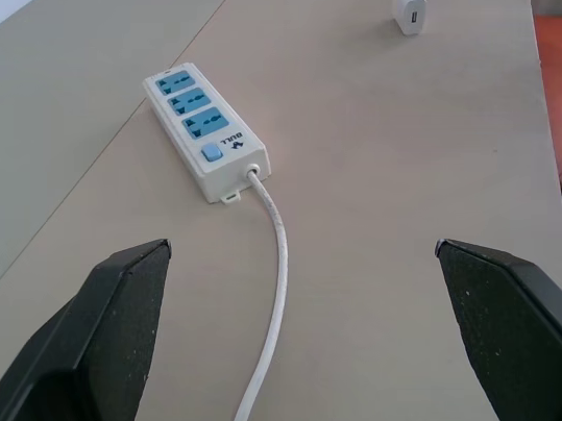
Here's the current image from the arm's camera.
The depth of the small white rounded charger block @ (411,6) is 45 cm.
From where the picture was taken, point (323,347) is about 24 cm away.
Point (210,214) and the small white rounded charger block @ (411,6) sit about 32 cm from each other.
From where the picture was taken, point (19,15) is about 68 cm away.
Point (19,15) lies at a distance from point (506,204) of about 79 cm.
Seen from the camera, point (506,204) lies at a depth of 30 cm.
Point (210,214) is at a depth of 33 cm.
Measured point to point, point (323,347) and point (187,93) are 26 cm apart.
